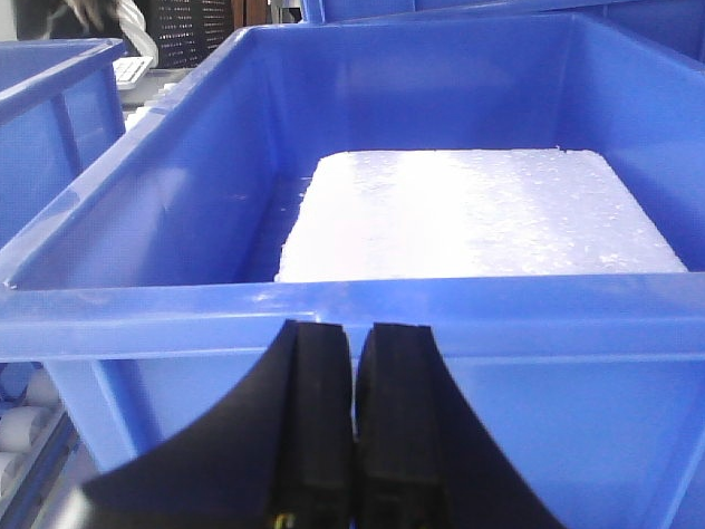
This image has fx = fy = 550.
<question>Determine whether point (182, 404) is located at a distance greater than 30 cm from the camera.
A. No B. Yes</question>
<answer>A.</answer>
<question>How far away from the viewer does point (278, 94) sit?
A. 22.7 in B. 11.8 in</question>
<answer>A.</answer>
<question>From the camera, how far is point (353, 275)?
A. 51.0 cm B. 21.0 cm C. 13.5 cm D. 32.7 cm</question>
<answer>D.</answer>
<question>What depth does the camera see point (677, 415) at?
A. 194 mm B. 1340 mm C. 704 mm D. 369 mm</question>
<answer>A.</answer>
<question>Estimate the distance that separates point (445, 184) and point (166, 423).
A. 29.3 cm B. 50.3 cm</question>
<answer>A.</answer>
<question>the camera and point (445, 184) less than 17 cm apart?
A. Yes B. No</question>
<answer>B.</answer>
